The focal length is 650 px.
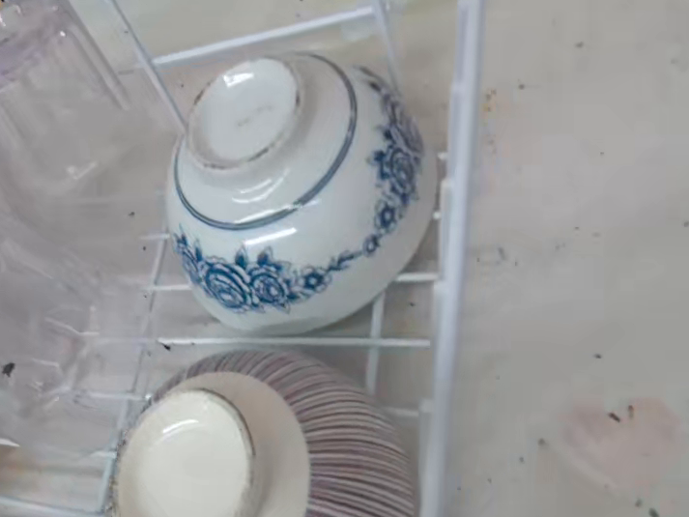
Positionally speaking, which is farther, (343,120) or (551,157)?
(551,157)

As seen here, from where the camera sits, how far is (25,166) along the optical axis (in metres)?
0.267

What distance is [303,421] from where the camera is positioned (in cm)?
19.5

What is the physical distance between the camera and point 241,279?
242 millimetres

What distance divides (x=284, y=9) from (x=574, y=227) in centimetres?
21.0

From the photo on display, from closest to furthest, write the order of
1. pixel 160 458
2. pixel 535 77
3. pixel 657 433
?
pixel 160 458, pixel 657 433, pixel 535 77

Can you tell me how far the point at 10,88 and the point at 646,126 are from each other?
252 millimetres

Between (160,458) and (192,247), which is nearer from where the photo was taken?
(160,458)

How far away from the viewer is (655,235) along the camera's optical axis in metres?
0.260

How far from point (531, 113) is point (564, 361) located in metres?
0.107

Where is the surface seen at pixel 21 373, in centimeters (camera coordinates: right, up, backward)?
(-11.8, -3.9, -21.9)

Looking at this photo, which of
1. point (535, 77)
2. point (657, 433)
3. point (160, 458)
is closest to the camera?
point (160, 458)

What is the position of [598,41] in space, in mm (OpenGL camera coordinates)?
(103, 83, -308)

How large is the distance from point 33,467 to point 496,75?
0.282 meters

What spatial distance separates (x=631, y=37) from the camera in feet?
0.996

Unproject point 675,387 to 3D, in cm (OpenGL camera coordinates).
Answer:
(10.8, -4.2, -23.3)

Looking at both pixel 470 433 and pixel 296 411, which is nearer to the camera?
pixel 296 411

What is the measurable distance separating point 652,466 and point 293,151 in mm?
154

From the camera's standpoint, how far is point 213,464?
0.595 ft

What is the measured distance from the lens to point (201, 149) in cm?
24.4

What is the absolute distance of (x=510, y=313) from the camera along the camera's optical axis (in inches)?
10.35

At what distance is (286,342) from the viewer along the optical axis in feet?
0.880

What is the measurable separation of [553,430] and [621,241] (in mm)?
73
